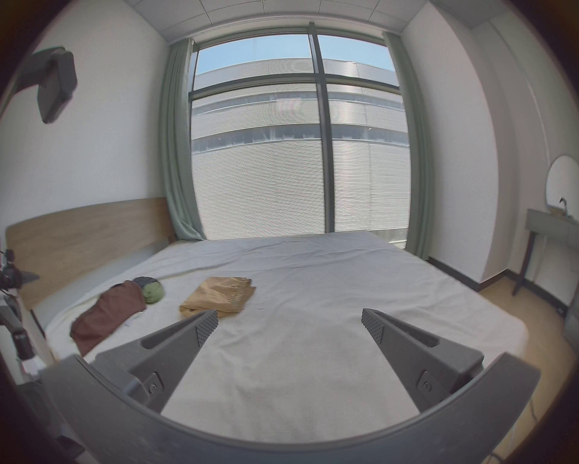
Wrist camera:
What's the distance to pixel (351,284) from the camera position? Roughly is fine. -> Around 61 centimetres.
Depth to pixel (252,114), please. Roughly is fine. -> Around 132 centimetres.
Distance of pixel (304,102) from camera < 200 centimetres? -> Yes.
